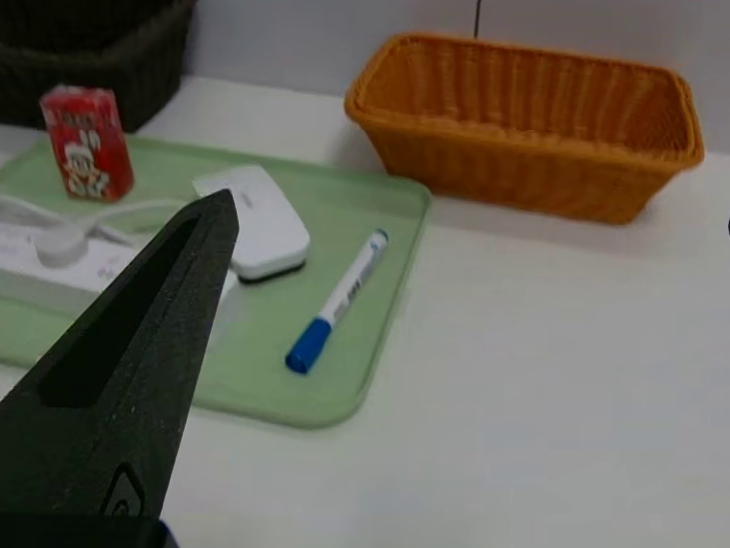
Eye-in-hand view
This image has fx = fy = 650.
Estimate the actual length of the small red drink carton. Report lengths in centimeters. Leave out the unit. 9.4
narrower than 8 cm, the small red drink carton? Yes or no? yes
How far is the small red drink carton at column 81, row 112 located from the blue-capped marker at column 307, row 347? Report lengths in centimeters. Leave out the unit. 26.8
